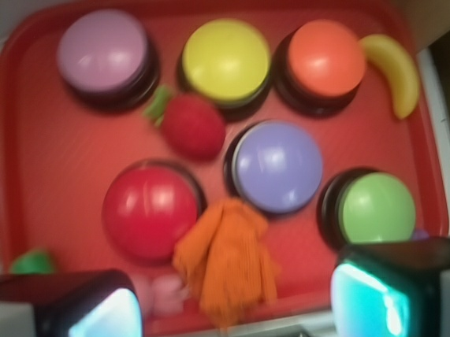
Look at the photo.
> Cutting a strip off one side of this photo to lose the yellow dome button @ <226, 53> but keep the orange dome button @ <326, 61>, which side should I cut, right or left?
left
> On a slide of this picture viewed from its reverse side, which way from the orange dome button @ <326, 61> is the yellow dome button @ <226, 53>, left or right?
right
